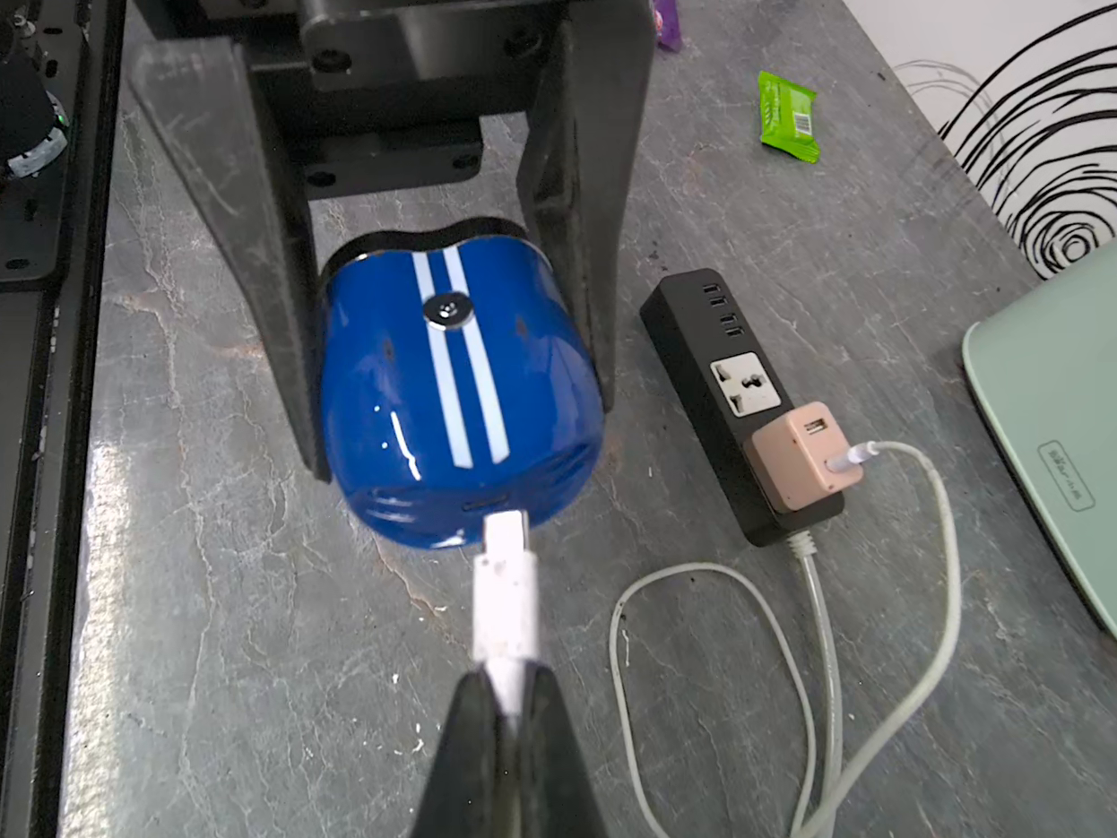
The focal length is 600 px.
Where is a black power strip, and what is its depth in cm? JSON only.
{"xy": [728, 387], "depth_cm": 35.5}
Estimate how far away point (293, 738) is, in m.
0.259
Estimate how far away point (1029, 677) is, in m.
0.341
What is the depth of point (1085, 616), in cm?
36.7
